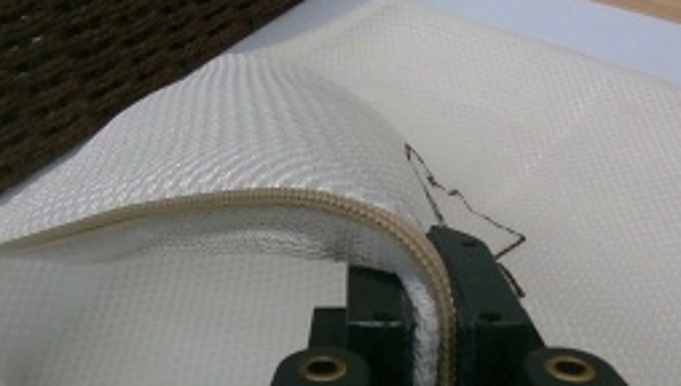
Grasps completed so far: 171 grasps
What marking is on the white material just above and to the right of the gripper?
There is a thin, dark, jagged line on it.

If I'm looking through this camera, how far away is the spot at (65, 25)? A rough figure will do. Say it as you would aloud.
Twenty-seven centimetres.

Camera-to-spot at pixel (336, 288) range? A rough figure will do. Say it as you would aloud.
Twenty-one centimetres.

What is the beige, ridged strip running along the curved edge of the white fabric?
It looks like the teeth of a closed zipper.

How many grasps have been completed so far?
171 grasps

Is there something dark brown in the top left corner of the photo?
Yes, there is.

